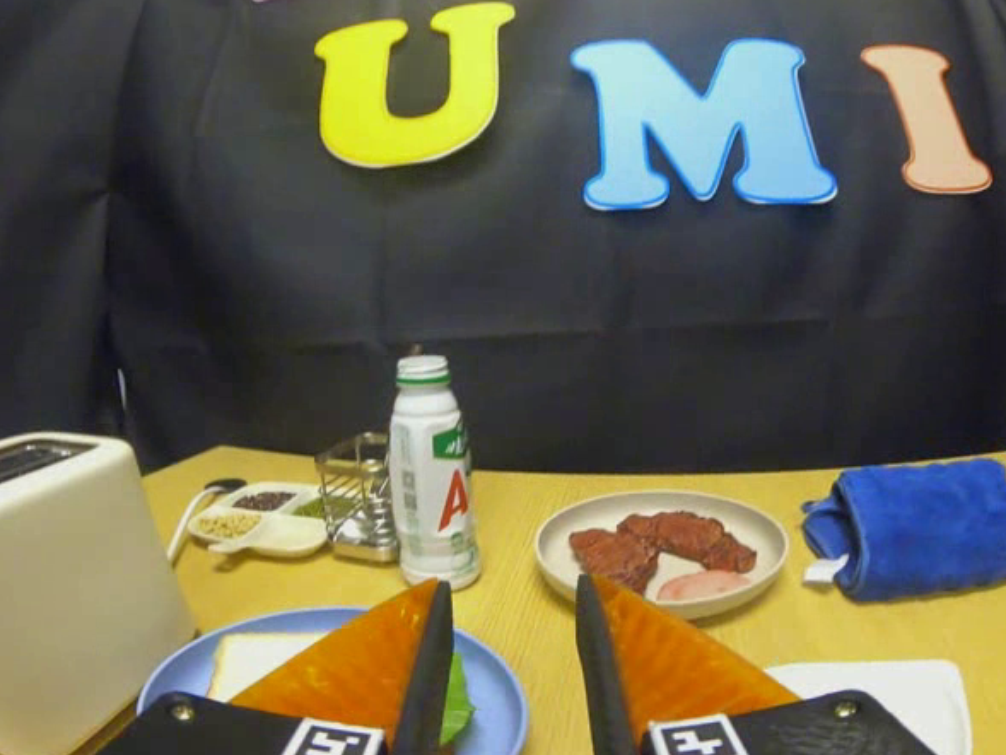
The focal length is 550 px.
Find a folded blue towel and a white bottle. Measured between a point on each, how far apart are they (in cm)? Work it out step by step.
Folded blue towel: at (924, 528), depth ≈ 29.7 cm
White bottle: at (431, 477), depth ≈ 38.1 cm
Offset in the image plane ≈ 36.0 cm
Depth offset = 38.1 - 29.7 = 8.4 cm
Total distance = sqrt(offset in the image plane^2 + depth offset^2) = sqrt(36.0^2 + 8.4^2) = 37.0 cm
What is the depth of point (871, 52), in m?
0.562
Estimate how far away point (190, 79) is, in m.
0.727
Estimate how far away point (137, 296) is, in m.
0.784
